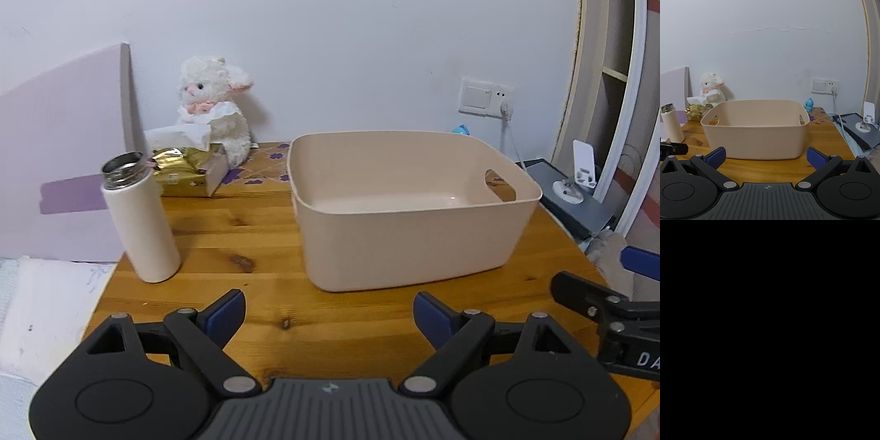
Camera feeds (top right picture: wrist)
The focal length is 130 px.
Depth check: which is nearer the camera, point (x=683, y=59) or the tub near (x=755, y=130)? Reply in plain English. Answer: I'd say the tub near (x=755, y=130).
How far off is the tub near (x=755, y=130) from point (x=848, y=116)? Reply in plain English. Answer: ~64.5 cm
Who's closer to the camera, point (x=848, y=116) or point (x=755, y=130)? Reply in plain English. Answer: Closer: point (x=755, y=130)
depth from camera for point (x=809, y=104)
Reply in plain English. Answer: About 65.1 cm from the camera.
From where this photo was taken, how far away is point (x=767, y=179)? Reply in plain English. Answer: Approximately 27.3 cm.
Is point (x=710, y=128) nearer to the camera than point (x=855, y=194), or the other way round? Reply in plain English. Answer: Point (x=855, y=194) is nearer the lens.
